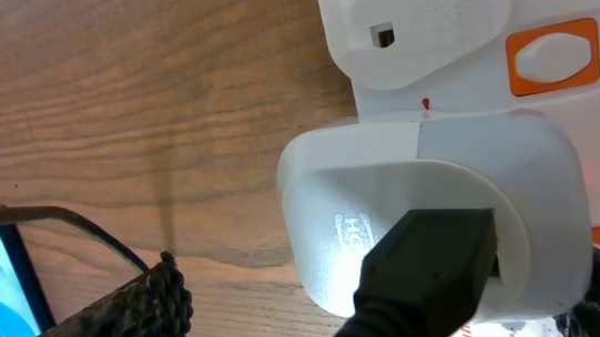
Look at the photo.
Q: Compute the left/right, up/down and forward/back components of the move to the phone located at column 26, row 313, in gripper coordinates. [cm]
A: left: 24.4, then down: 15.1, then forward: 11.9
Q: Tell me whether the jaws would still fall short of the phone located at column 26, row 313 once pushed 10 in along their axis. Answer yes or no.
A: no
